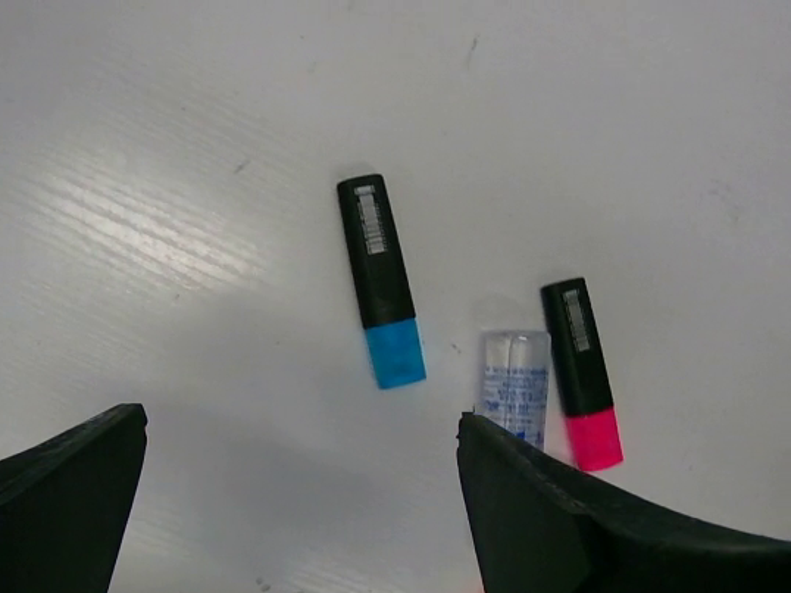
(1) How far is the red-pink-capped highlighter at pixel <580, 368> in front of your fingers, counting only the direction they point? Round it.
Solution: Around 11cm to go.
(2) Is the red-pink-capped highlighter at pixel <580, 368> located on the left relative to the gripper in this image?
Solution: nope
